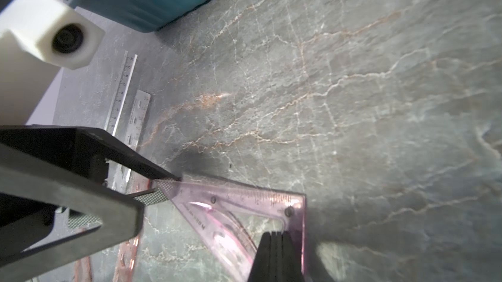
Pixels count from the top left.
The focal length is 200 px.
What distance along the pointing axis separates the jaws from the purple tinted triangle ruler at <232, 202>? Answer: 1.2 in
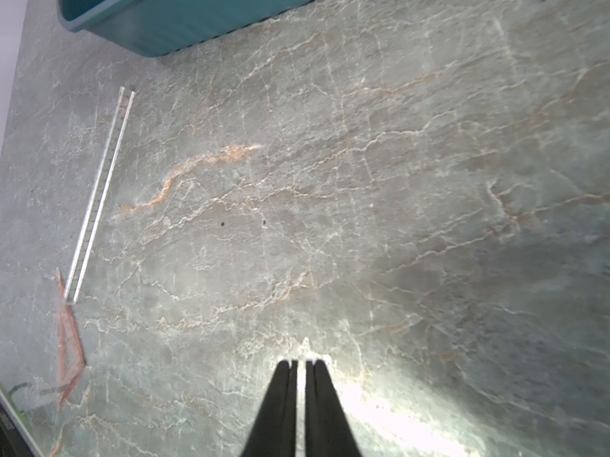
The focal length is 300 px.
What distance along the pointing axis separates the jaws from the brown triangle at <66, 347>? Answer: 5.9 in
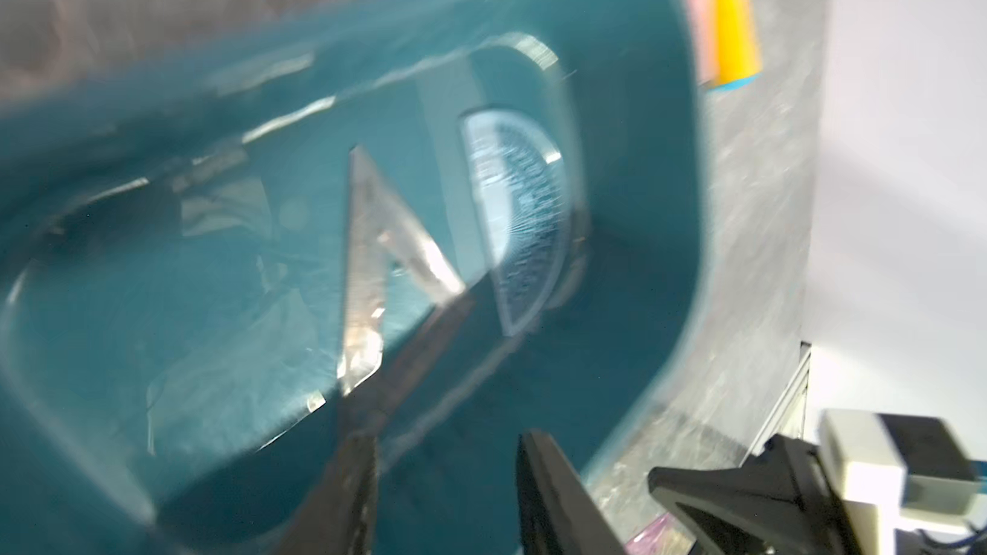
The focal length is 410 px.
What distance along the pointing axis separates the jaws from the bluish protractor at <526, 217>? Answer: 4.6 in
